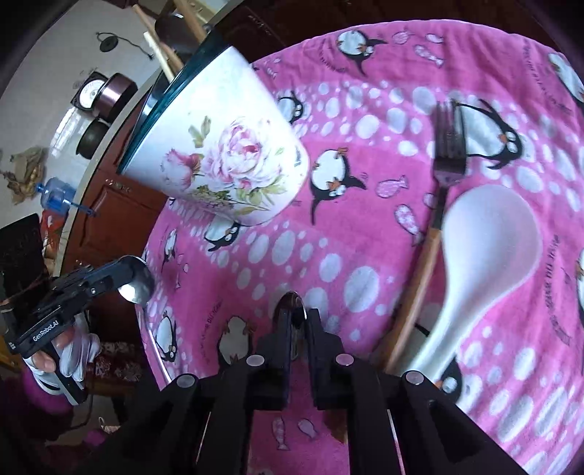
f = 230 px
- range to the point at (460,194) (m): 0.09
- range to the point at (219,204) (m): 0.15
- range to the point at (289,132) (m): 0.14
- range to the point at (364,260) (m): 0.11
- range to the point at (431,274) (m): 0.09
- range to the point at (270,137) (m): 0.13
